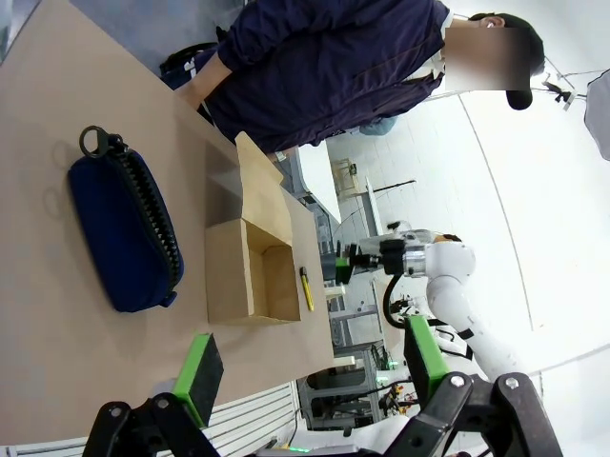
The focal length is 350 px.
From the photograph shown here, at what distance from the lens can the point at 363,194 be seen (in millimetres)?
3477

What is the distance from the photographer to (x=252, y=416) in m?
0.850

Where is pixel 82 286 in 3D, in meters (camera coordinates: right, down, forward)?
(-0.275, 0.065, 0.358)

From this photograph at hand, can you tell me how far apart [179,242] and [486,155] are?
4.576m

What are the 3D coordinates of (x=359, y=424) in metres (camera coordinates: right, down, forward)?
(0.425, 1.518, 2.438)

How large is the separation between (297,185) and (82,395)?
1.195 meters

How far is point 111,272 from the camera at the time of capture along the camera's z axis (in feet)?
1.262

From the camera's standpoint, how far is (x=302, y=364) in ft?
3.072

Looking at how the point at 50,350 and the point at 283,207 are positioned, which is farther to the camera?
the point at 283,207

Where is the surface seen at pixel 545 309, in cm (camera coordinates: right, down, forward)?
(282.4, 90.4, 332.3)

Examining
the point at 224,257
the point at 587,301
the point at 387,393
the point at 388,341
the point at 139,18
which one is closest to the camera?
the point at 224,257

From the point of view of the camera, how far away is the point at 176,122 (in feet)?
2.051

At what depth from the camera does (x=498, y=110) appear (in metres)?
4.190

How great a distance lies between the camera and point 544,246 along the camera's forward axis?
3.524 meters

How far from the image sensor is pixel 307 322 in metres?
1.049

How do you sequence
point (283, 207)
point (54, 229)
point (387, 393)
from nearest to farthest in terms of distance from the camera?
point (54, 229), point (283, 207), point (387, 393)

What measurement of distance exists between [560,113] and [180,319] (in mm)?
5294

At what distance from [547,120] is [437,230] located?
2.320 m

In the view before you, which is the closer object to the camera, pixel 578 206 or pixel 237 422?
pixel 237 422

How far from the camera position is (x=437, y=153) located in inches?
176.22

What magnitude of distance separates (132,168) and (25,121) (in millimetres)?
161

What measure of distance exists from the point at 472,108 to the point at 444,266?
4.548 meters

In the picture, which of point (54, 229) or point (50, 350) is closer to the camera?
point (50, 350)
